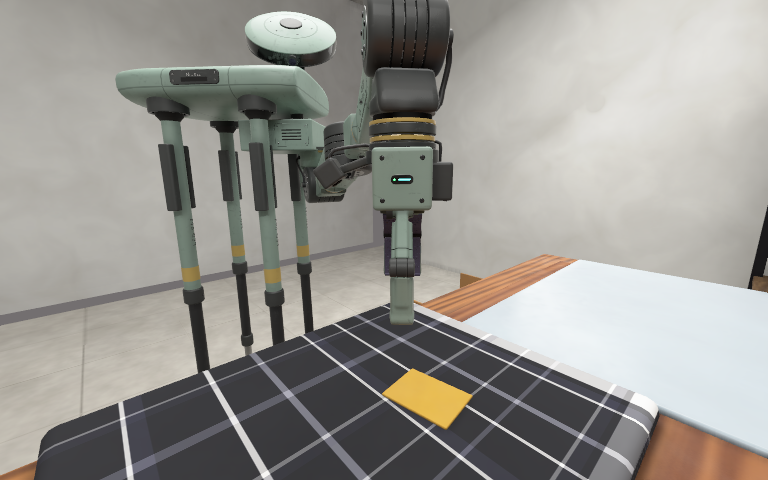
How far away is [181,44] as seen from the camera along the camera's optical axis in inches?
112.07

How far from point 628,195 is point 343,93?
319.4 cm

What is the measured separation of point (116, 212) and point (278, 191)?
56.53 inches

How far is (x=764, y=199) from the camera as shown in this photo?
1693 mm

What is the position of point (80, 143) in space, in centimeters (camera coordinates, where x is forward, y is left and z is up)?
(252.0, 236.3, 75.1)

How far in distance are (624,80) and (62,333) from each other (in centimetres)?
395.6

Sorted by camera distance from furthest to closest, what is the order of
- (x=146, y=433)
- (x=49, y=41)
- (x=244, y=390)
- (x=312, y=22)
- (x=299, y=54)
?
(x=49, y=41)
(x=312, y=22)
(x=299, y=54)
(x=244, y=390)
(x=146, y=433)

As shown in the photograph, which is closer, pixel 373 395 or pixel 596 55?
pixel 373 395

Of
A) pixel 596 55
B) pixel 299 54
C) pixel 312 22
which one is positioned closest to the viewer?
pixel 299 54

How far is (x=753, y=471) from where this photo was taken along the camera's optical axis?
11.35 inches

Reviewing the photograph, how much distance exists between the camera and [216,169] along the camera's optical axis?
3.182m

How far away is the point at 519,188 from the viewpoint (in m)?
2.658

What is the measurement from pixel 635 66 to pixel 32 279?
446.7 cm

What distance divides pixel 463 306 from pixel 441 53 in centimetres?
49.3

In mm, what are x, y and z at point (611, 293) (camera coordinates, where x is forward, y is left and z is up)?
(680, -478, -112)

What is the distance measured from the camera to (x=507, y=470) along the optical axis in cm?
26.7

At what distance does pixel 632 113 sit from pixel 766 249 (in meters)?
1.008

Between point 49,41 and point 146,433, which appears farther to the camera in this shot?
point 49,41

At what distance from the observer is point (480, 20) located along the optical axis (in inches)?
106.20

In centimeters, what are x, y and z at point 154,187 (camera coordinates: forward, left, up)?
(287.5, 203.8, 46.6)

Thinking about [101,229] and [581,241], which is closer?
[581,241]

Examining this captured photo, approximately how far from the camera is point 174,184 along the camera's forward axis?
0.835m

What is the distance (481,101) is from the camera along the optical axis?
279.6 cm
